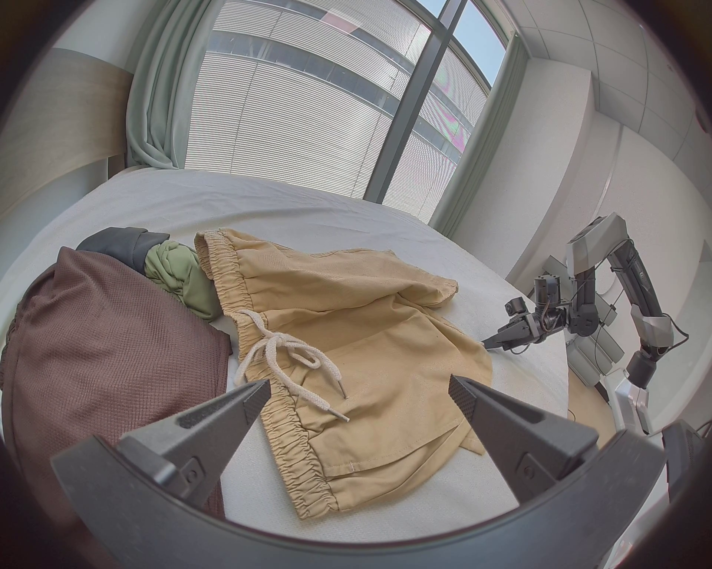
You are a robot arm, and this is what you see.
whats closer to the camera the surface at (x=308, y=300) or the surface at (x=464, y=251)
The surface at (x=308, y=300) sits closer.
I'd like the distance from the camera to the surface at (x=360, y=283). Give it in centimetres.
22.4 cm from the camera.
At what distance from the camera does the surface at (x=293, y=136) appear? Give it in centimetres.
It's 92.8 cm away.
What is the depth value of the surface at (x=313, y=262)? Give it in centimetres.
The surface at (x=313, y=262) sits about 33.2 cm away.
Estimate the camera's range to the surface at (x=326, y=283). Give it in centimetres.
Roughly 20.2 cm.
